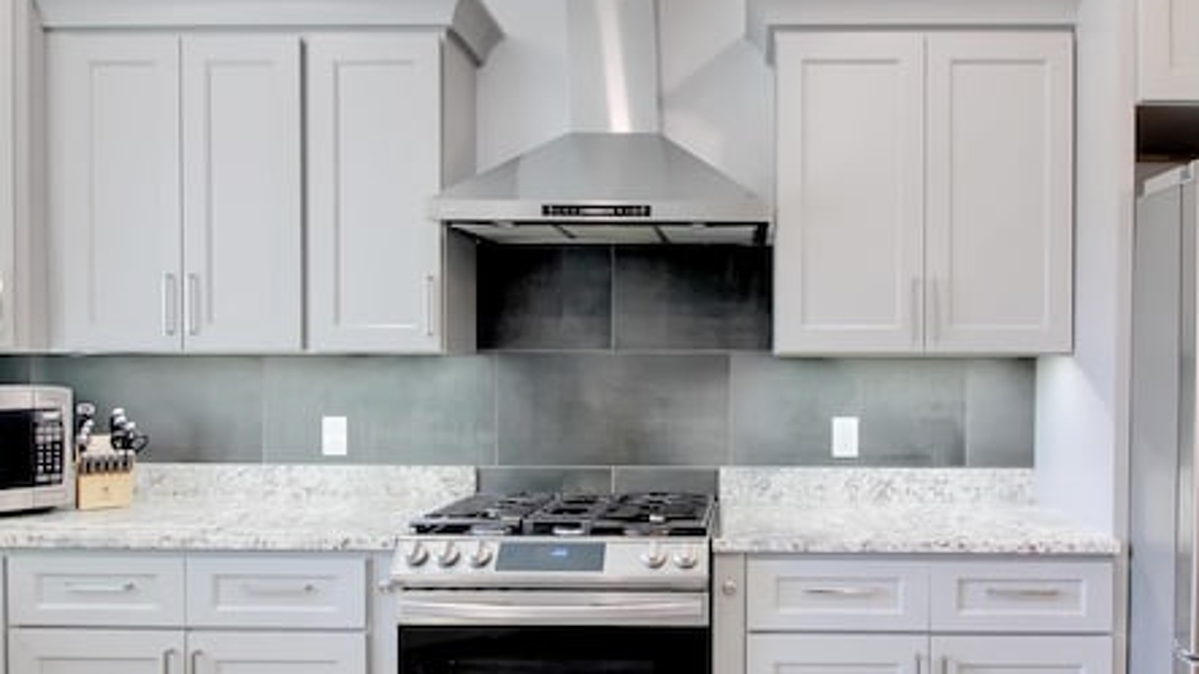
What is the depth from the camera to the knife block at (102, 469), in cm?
325.4
